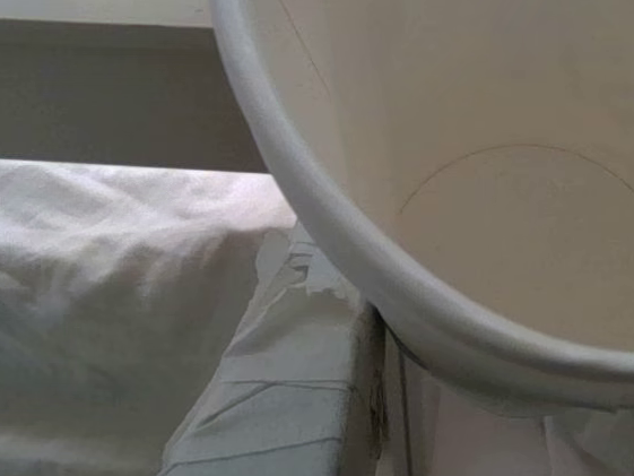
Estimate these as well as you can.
Is point (188, 43) set back farther from the camera than point (155, 418)? Yes or no?
Answer: No
Is point (63, 338) set back farther from the camera than point (128, 88)? Yes or no?
Answer: Yes
Is point (8, 153) set back farther from the camera than point (119, 231)? Yes or no?
Answer: No
